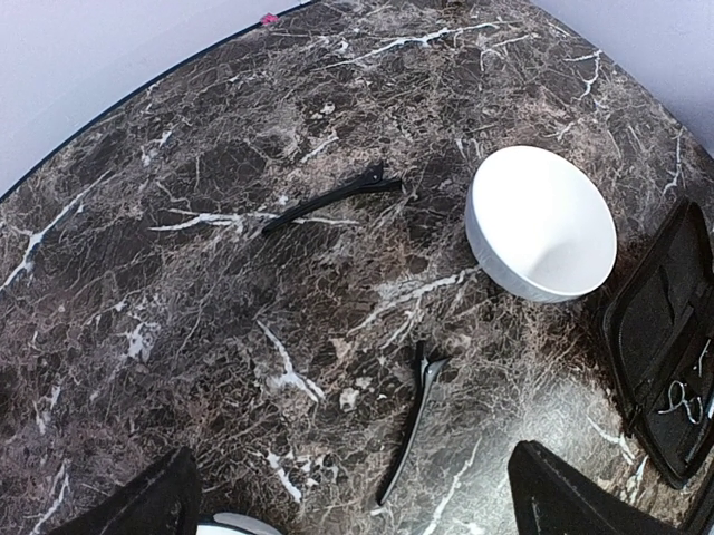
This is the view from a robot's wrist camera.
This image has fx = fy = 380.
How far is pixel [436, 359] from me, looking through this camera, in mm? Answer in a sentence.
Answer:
It's roughly 261 mm from the lens.
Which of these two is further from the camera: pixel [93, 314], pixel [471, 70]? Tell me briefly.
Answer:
Pixel [471, 70], by depth.
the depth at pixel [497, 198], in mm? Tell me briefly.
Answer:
Close to 266 mm.
